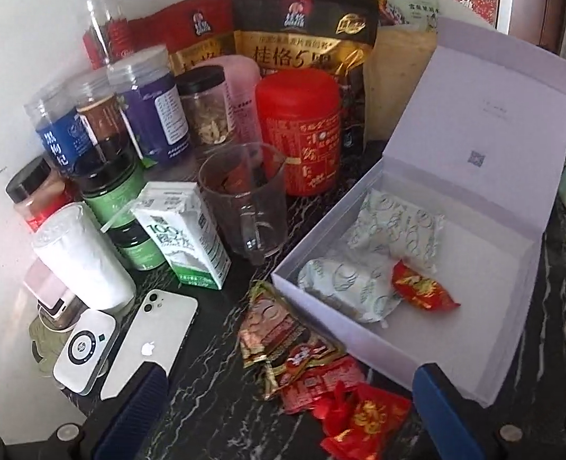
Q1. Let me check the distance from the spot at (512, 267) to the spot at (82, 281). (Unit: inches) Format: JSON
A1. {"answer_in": 19.3}

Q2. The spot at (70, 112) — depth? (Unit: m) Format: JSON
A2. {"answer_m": 0.290}

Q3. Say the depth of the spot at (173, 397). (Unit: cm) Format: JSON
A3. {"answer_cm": 27.1}

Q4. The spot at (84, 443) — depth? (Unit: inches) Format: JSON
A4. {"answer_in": 2.3}

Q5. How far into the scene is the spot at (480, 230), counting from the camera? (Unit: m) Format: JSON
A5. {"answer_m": 0.352}

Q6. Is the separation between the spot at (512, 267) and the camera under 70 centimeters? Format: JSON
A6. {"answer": true}

